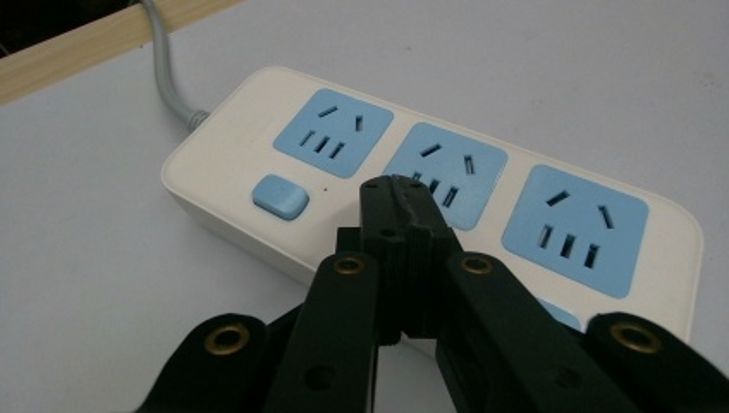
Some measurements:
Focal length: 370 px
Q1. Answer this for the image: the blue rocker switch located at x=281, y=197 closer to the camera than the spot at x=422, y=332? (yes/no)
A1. no

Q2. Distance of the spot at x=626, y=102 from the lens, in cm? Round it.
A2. 17 centimeters

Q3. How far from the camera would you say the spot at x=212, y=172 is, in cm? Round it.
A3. 13 centimeters

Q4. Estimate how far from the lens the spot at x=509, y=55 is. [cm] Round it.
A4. 19 centimeters

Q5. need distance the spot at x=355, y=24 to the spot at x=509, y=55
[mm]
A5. 88 millimeters

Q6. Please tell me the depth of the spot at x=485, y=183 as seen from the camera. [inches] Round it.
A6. 5 inches

